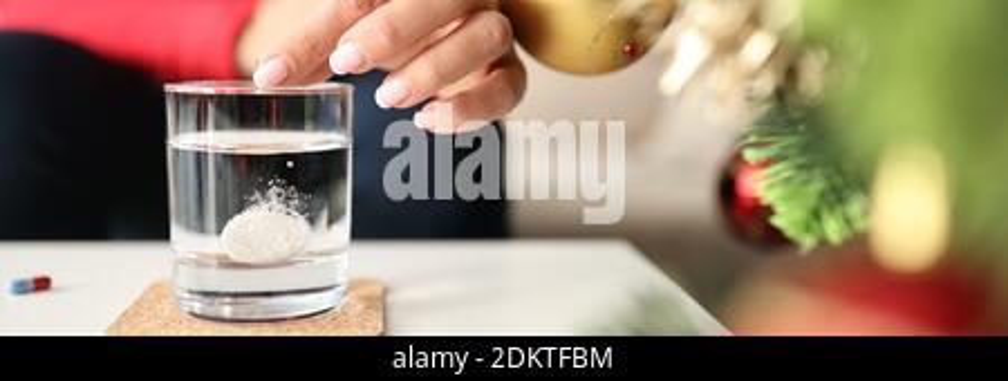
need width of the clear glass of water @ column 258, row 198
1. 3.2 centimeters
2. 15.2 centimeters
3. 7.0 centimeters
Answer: 3.
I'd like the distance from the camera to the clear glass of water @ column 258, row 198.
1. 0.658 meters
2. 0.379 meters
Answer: 1.
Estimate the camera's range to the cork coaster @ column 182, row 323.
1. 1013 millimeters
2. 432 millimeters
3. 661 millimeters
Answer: 3.
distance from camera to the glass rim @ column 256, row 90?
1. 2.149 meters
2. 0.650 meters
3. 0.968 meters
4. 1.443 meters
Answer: 2.
